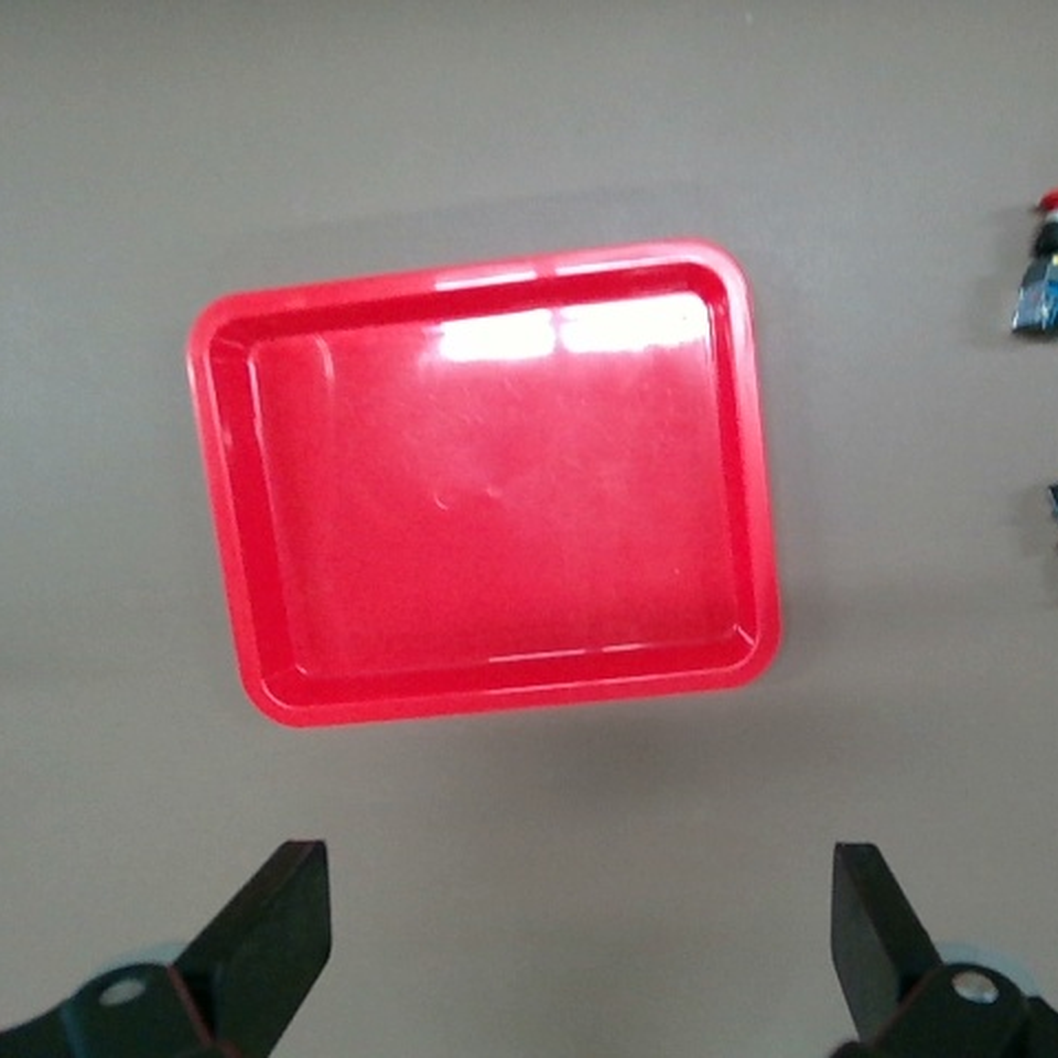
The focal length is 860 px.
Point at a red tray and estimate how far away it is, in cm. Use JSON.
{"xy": [486, 483], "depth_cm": 53.4}
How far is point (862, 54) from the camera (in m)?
0.493
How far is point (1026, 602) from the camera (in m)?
0.532
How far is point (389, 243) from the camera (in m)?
0.519
